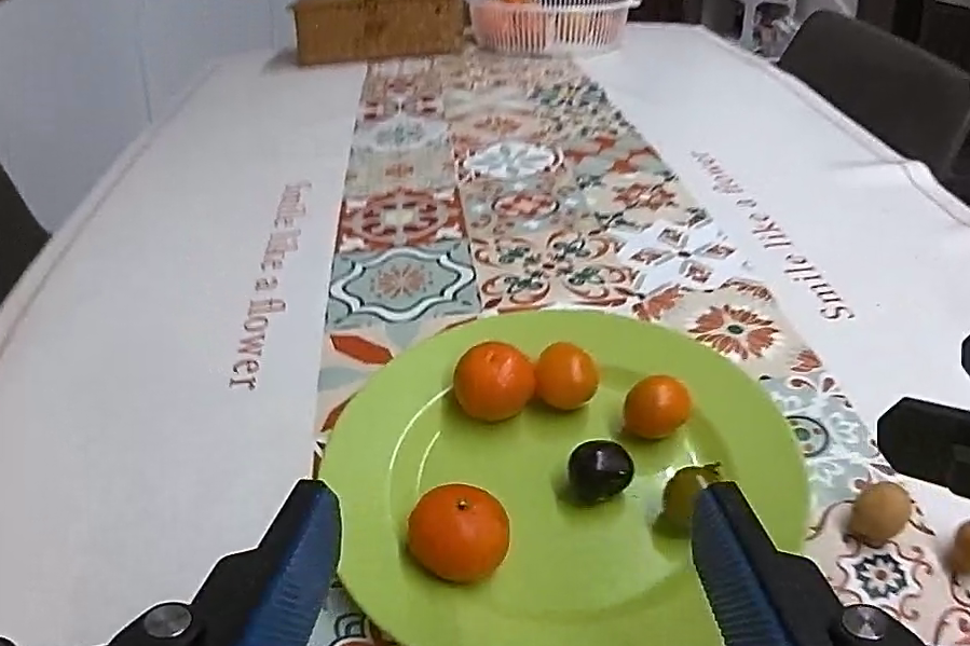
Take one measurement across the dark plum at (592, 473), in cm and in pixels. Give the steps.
Real span ≈ 2.9 cm
Edge pixels: (567, 473), (633, 473)
Span in pixels = 633 − 567 = 66 px
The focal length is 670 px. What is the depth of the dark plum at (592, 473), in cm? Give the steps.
Depth = focal length × real span ÷ span in pixels = 670 × 2.9 ÷ 66 = 29.4 cm
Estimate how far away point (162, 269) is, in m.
0.466
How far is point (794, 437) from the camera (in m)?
0.295
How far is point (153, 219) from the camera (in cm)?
53.5
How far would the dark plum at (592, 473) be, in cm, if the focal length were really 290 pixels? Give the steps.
Depth = focal length × real span ÷ span in pixels = 290 × 2.9 ÷ 66 = 12.7 cm
